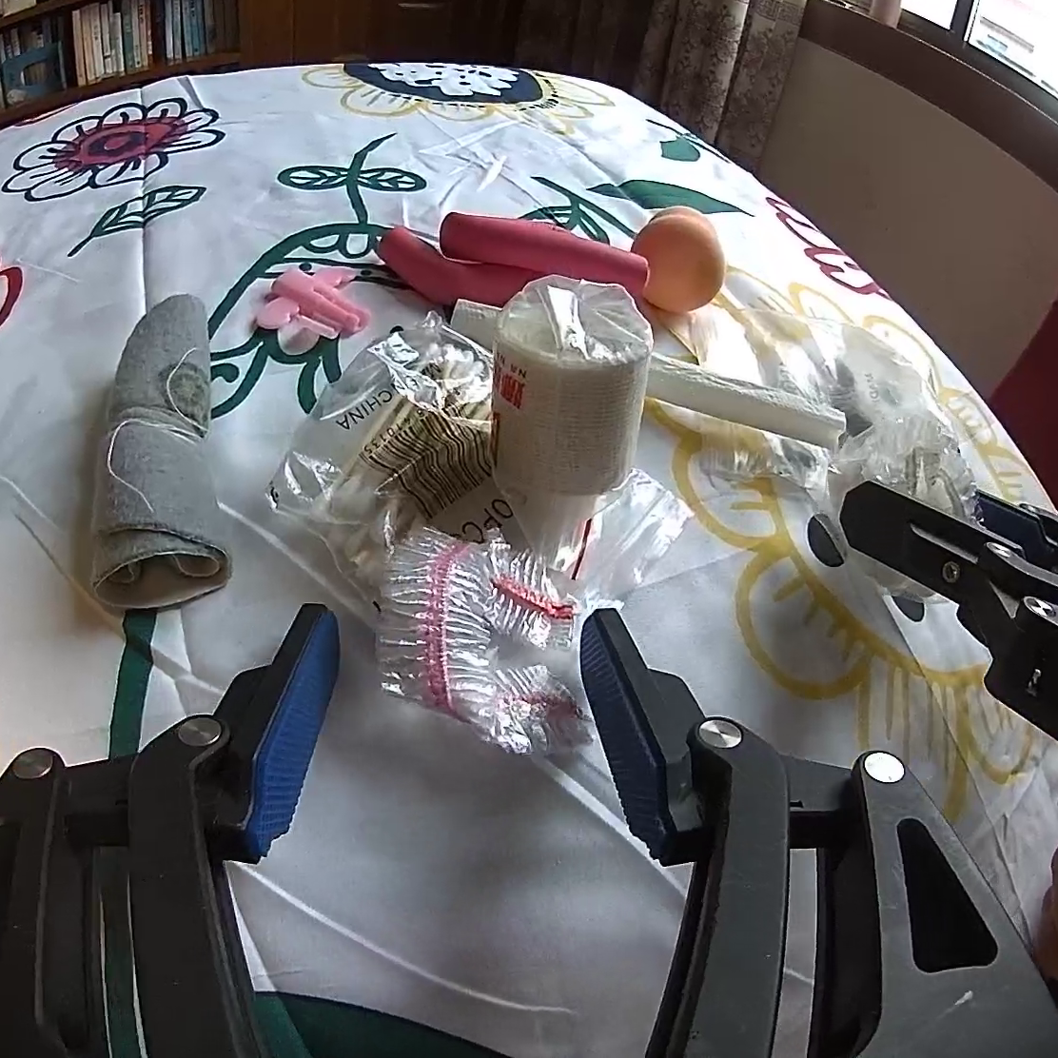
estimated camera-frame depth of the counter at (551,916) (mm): 91
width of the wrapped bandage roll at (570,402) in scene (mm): 34
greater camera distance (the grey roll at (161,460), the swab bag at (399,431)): swab bag
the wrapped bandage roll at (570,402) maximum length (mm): 67
